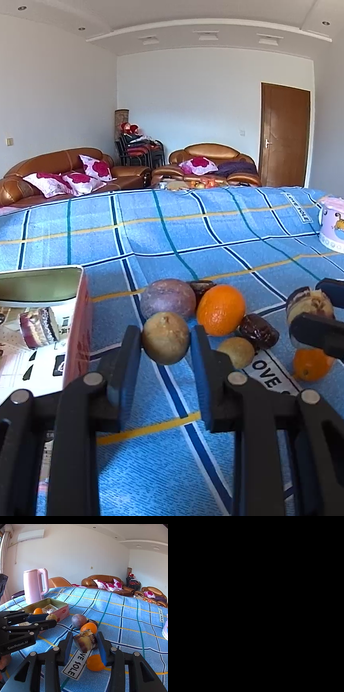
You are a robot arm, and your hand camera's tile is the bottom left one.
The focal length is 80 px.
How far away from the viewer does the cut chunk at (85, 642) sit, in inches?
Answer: Close to 4 inches.
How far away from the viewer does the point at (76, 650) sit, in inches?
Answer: Close to 7 inches.
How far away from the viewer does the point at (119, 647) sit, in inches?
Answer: Close to 7 inches.
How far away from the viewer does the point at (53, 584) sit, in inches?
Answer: Close to 47 inches.
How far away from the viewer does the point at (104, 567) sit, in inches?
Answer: Close to 111 inches.
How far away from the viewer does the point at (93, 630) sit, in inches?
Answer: Close to 8 inches.
